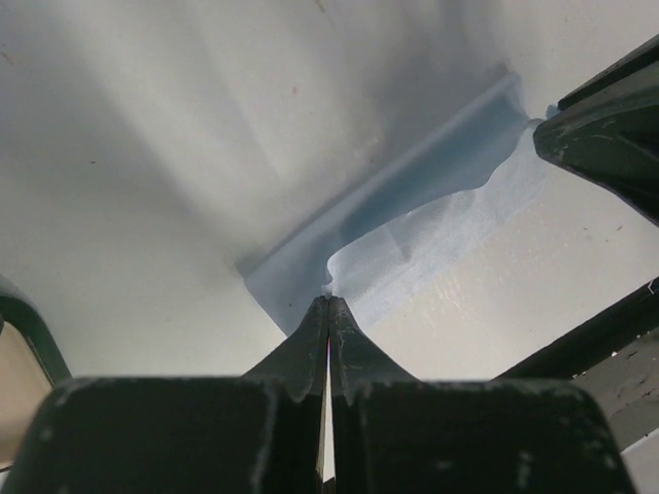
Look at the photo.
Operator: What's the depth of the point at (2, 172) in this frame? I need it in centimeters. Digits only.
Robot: 12.6
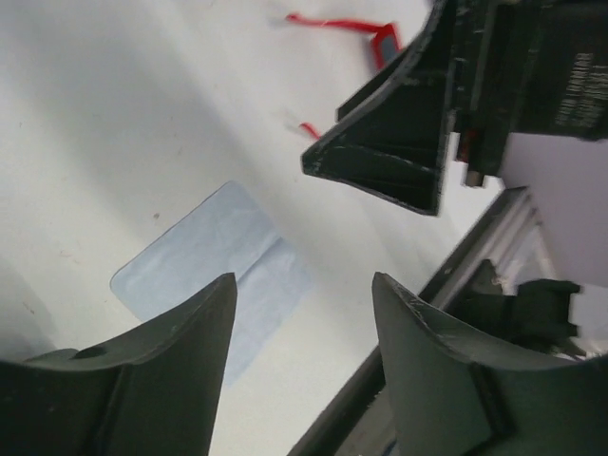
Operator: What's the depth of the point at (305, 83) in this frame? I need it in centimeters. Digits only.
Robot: 40.1
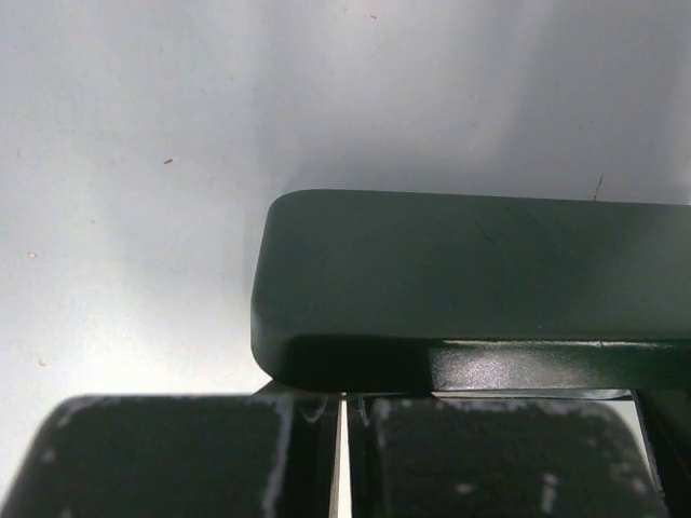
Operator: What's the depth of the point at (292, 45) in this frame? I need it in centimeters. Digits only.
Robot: 12.5
